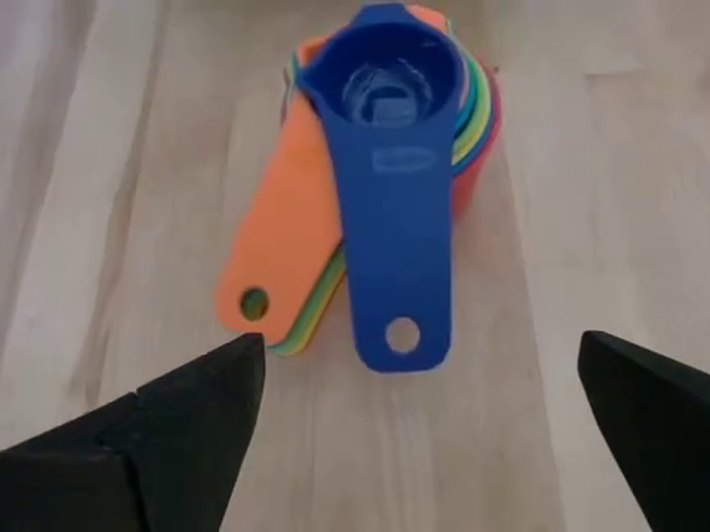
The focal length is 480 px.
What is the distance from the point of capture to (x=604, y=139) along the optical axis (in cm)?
23.1

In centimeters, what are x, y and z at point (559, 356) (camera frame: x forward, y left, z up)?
(19.4, -8.5, -3.8)

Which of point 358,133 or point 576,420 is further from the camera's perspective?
point 576,420

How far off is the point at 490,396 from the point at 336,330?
0.069 m

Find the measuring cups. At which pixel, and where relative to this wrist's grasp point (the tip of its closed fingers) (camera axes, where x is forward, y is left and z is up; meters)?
(388, 110), offset (0.069, 0.002, 0.077)

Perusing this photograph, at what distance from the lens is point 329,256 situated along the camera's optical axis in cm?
15.1

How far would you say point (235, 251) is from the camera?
0.156 metres

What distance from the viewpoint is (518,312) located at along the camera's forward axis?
202mm

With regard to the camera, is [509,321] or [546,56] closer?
[509,321]

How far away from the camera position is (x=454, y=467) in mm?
181

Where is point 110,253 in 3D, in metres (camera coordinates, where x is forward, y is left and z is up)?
(0.229, 0.115, 0.006)

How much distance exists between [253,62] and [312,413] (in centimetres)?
19.1

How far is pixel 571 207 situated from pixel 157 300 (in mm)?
194

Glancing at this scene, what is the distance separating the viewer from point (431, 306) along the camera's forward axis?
14.1cm

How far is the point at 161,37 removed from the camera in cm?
28.0

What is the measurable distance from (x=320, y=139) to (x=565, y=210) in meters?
0.125

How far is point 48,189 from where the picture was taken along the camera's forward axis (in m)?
0.246
